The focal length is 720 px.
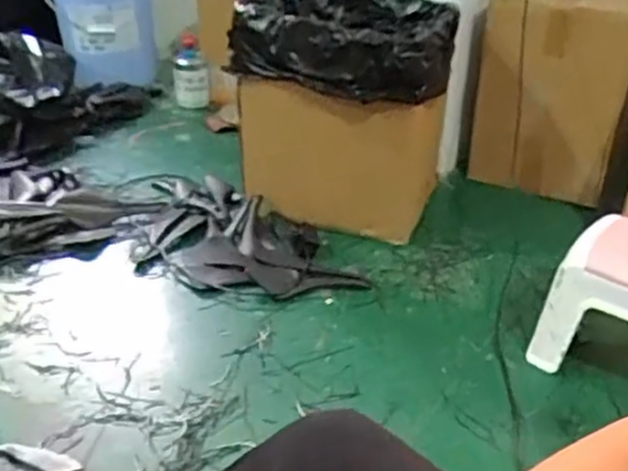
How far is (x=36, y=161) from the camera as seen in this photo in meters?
1.665

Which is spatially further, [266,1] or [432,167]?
[432,167]

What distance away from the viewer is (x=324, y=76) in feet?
4.413

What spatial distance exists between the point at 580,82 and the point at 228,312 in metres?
0.979

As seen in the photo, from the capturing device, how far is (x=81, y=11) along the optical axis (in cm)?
198.4

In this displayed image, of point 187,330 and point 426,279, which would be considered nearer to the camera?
point 187,330

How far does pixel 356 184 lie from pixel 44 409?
778 mm

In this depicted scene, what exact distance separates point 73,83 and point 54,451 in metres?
1.322

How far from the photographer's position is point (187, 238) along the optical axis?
1490mm

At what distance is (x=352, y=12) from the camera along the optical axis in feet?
5.107

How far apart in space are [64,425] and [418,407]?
0.524m

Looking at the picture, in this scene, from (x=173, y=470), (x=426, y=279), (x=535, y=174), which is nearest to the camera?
(x=173, y=470)

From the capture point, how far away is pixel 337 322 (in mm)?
1240

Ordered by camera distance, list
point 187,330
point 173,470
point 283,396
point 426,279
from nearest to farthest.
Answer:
point 173,470, point 283,396, point 187,330, point 426,279

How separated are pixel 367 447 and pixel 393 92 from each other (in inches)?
36.47

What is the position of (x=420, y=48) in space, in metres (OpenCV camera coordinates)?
(0.187, -0.326, 1.277)

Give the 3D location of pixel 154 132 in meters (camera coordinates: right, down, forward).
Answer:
(-0.433, -0.278, 1.979)

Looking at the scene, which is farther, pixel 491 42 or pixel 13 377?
pixel 491 42

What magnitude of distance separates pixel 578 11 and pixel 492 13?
0.220 m

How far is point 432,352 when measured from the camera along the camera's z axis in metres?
1.184

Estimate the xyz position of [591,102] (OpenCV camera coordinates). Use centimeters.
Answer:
(65.3, -31.0, 168.8)

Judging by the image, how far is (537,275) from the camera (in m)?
1.408

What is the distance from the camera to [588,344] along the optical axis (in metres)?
1.189
